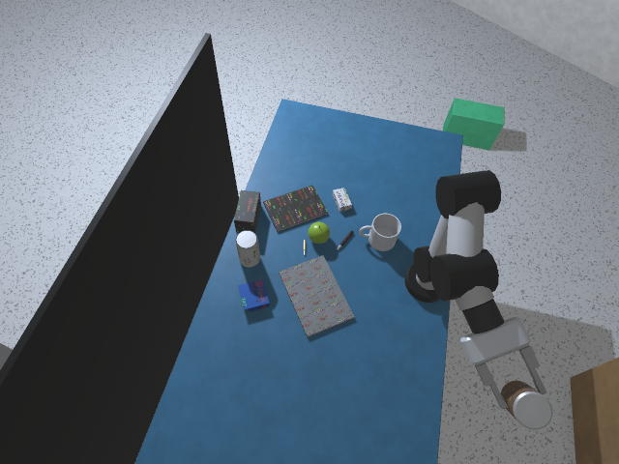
Depth comparison of the mug @ <384, 228> and the can @ <527, 405>: the farther is the mug.
distance from the can @ <527, 405> to the box @ <248, 211> is roughly 0.92 m
The spot at pixel <474, 333> and the mug @ <384, 228> sit about 0.57 m from each other.
The vector from the spot at pixel <292, 204> to the spot at pixel <284, 221> has a length of 0.08 m.
Along the camera's viewing axis, the spot at pixel <498, 242> is 2.45 m out.
